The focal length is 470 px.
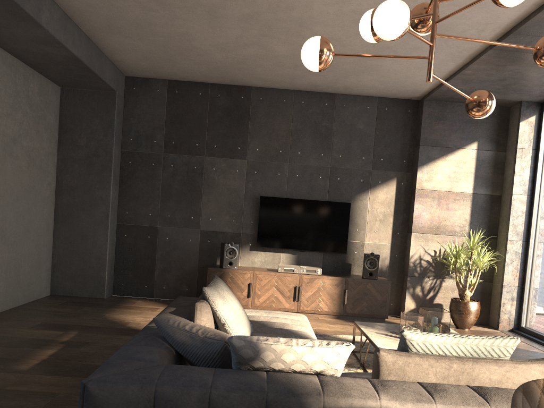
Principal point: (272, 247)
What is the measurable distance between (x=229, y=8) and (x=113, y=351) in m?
3.16

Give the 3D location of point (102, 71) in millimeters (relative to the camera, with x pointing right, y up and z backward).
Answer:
(-2018, 2088, -5579)

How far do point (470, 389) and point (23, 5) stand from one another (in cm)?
419

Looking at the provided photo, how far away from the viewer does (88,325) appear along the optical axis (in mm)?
4816

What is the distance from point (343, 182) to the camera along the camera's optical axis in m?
6.59

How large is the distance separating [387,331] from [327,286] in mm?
2015

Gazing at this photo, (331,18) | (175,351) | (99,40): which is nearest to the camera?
(175,351)

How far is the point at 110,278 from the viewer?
254 inches

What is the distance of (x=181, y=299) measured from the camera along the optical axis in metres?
3.48

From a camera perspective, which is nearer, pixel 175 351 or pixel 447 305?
pixel 175 351

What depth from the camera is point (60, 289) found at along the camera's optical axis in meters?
6.31

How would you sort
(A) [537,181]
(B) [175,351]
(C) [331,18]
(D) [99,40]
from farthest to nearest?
1. (A) [537,181]
2. (D) [99,40]
3. (C) [331,18]
4. (B) [175,351]

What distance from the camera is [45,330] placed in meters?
4.51

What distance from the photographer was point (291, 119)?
6532 millimetres

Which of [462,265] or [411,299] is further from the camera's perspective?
[411,299]

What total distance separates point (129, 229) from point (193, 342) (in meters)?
4.79

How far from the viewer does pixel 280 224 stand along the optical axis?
6.53 meters

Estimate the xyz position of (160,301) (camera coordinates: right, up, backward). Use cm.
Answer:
(-153, -75, -645)

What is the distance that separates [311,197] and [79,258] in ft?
10.7

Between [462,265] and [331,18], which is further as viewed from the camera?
[462,265]

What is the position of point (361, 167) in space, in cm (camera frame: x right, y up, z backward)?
(126, 112, -658)

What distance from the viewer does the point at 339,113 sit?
654cm

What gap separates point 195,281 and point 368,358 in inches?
122
